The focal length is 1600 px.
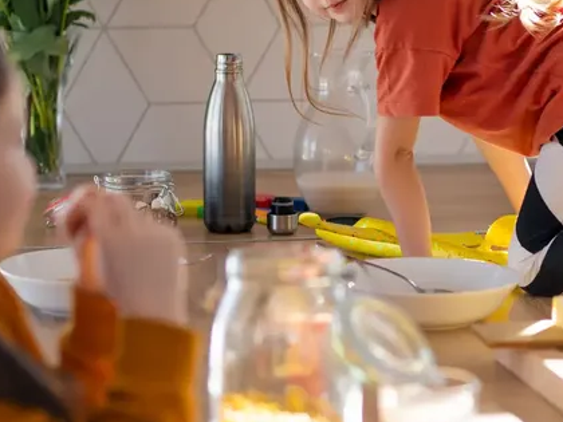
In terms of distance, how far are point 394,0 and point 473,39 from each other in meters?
0.13

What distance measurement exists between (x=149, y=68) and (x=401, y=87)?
2.55 ft

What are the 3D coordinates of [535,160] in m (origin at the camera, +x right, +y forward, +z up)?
(0.37, 2.35, 0.07)

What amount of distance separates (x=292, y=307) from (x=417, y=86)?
1.19 metres

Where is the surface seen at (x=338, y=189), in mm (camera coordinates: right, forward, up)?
(91, 2550, 34)

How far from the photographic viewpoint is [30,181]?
1.16 meters

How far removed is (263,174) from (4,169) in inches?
70.4

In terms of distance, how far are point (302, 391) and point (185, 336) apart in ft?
0.32

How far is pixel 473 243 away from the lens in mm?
2309

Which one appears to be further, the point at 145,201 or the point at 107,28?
the point at 107,28

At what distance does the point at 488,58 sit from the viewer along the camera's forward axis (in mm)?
2367

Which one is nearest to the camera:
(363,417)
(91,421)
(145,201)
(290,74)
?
(91,421)

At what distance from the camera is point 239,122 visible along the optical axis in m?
2.33

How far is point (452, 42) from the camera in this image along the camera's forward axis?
2.35 meters

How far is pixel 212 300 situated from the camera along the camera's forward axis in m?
1.32

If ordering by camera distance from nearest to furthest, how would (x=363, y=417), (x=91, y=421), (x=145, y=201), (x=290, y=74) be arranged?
(x=91, y=421)
(x=363, y=417)
(x=145, y=201)
(x=290, y=74)

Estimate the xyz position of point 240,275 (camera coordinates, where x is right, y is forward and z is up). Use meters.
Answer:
(-0.03, 1.18, -0.05)

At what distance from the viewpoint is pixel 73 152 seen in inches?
118

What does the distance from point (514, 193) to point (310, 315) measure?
157 centimetres

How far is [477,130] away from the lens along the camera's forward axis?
2424 mm

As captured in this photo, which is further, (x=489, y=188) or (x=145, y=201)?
(x=489, y=188)

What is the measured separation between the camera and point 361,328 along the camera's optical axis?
1.19 meters

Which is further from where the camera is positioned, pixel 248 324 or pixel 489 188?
pixel 489 188
